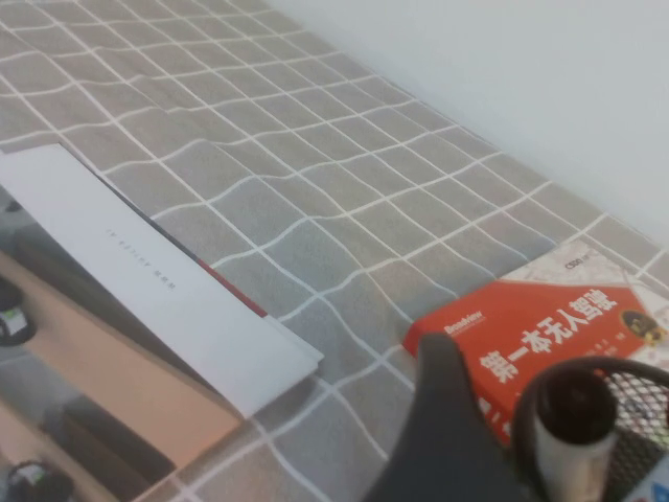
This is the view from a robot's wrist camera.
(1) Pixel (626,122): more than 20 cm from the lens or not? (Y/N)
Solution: Y
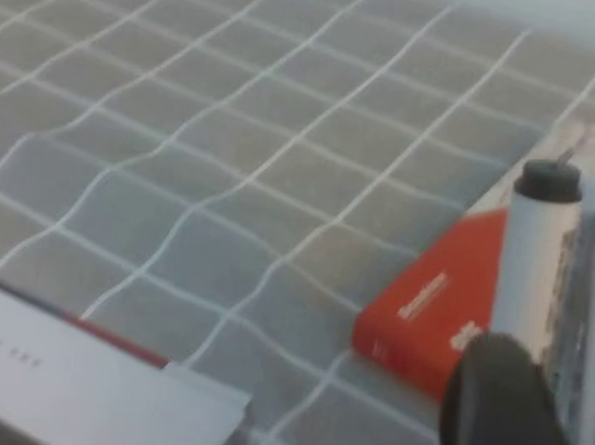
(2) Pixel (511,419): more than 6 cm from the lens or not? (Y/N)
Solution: Y
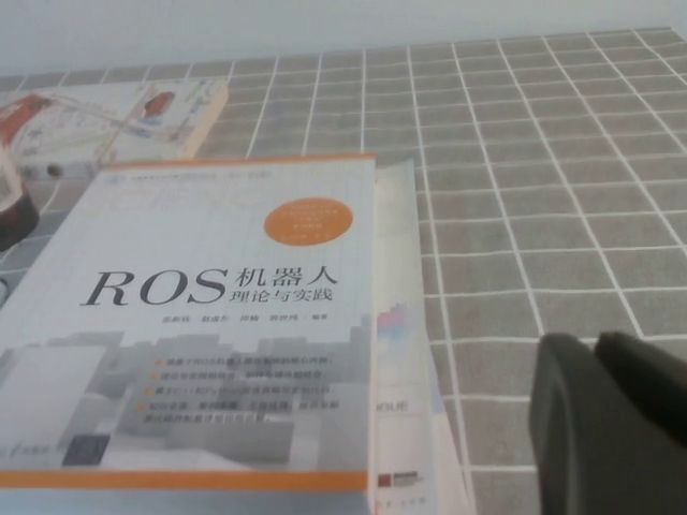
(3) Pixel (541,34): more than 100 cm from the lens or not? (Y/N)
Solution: N
